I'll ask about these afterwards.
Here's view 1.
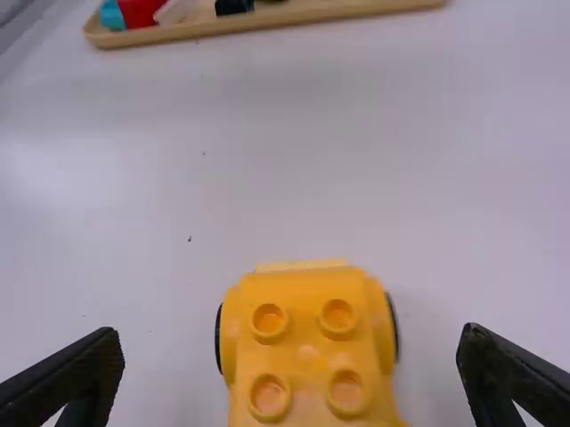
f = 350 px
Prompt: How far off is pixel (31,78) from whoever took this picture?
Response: 32.0 cm

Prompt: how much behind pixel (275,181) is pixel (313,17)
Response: 13.6 cm

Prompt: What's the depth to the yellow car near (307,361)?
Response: 8.0 cm

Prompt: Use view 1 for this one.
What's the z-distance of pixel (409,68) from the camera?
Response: 26.8 cm

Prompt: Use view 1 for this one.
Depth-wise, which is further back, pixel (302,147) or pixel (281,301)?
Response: pixel (302,147)

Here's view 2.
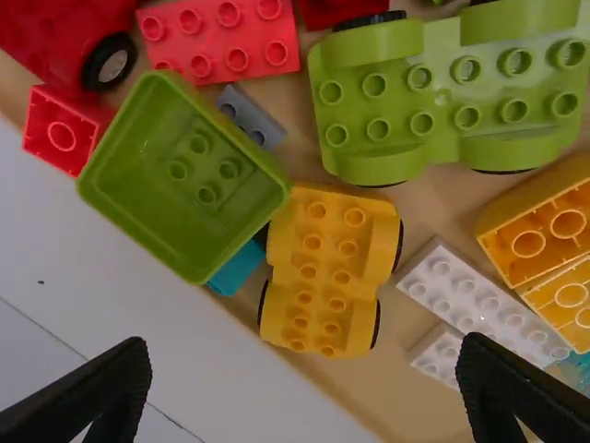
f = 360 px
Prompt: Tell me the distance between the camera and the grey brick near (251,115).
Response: 16.1 cm

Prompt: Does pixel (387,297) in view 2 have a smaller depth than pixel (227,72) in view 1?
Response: yes

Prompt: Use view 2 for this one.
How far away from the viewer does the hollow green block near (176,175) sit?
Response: 15.5 cm

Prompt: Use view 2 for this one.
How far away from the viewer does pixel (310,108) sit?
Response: 16.2 cm

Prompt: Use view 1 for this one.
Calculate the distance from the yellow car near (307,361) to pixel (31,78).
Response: 37.6 cm

